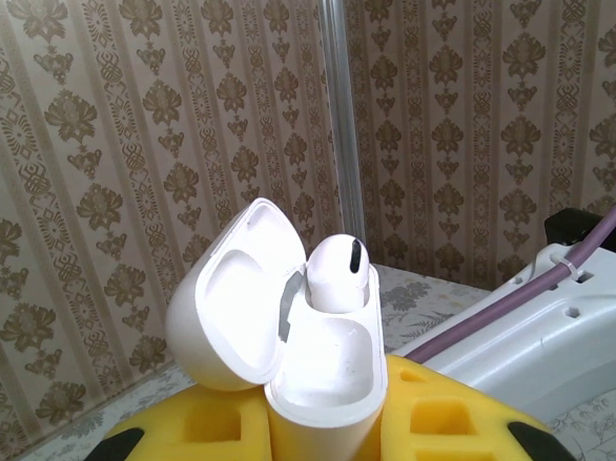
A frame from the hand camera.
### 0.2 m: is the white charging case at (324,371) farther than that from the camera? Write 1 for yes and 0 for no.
0

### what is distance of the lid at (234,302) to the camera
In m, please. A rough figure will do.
The z-distance from the camera to the lid at (234,302) is 0.07 m.

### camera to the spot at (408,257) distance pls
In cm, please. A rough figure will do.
The depth of the spot at (408,257) is 100 cm.

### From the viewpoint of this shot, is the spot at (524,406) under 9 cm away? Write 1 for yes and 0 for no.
0

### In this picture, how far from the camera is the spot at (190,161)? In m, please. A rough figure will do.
From where the picture was taken, the spot at (190,161) is about 0.73 m away.

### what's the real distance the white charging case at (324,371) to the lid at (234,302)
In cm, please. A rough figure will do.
Taking depth into account, the white charging case at (324,371) and the lid at (234,302) are 2 cm apart.

